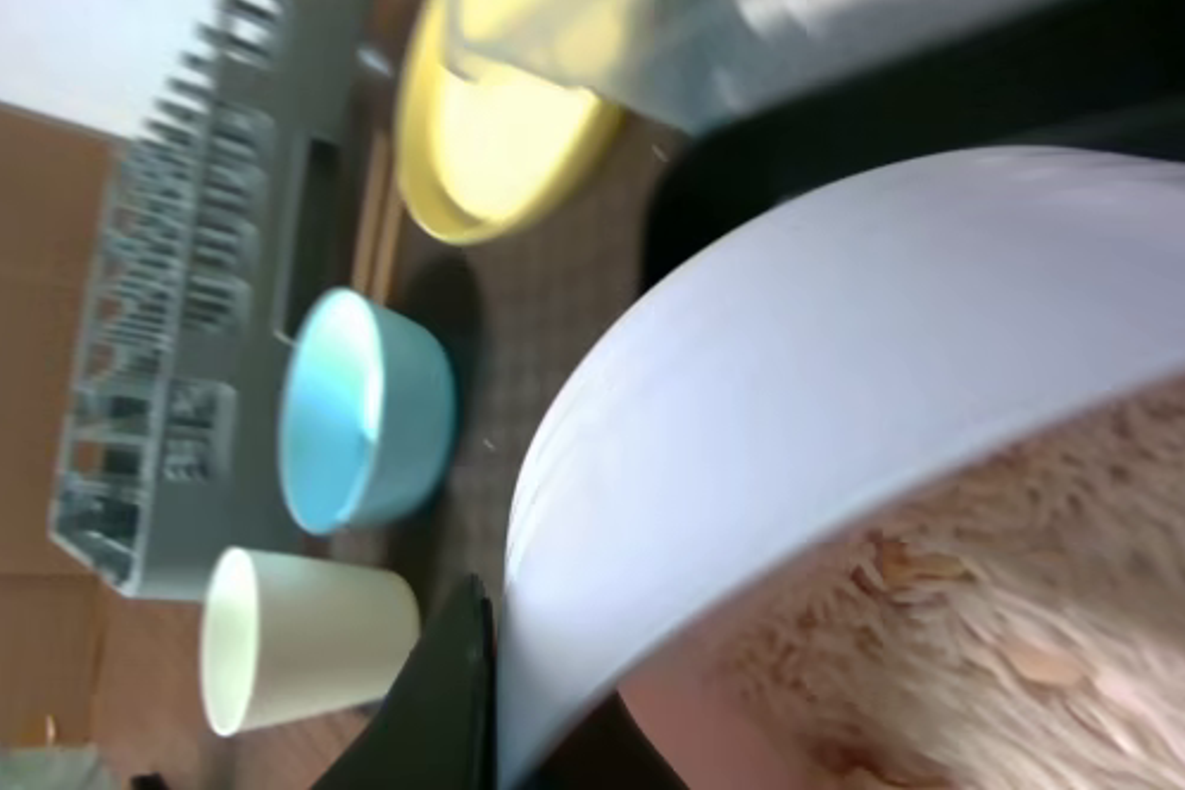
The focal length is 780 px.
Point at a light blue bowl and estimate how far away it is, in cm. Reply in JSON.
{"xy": [350, 400], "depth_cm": 43.4}
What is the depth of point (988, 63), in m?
0.160
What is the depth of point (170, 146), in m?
0.777
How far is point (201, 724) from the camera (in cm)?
61.8
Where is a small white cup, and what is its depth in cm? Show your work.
Pixel: (308, 627)
Edge pixels: (298, 718), (319, 560)
Apparent size = √((319 − 298)² + (718 − 560)²) = 159 px
Physical size ≈ 6.6 cm
Depth = focal length × physical size / apparent size = 780 × 6.6 / 159 = 32.4 cm
